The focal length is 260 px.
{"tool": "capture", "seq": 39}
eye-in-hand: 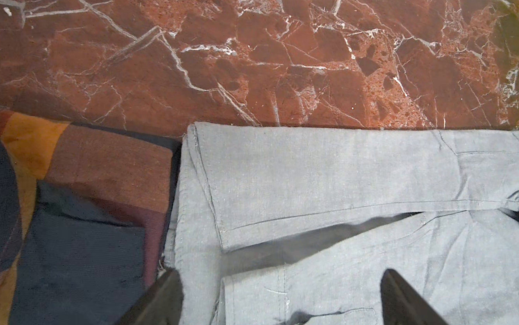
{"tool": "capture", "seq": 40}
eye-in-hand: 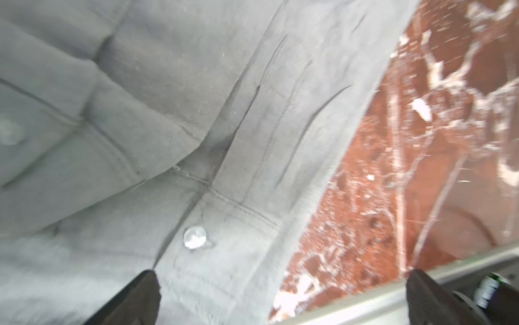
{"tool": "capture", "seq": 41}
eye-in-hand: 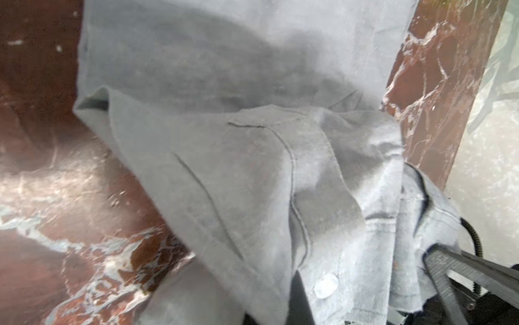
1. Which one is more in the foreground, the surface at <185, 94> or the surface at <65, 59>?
surface at <65, 59>
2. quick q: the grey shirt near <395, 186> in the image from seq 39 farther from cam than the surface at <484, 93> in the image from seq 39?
No
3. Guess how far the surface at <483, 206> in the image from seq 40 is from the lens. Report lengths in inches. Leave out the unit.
11.4
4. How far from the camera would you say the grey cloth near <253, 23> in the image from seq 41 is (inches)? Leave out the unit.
5.9
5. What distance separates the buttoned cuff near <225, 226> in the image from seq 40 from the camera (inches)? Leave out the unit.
6.8
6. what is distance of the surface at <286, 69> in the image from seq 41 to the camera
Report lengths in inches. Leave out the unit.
6.9
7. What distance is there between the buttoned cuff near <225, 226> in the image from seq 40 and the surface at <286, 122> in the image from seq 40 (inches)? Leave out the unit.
2.8
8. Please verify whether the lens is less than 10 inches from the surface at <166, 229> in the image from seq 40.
Yes
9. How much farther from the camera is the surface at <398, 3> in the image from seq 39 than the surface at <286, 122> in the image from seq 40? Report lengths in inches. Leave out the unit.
6.2
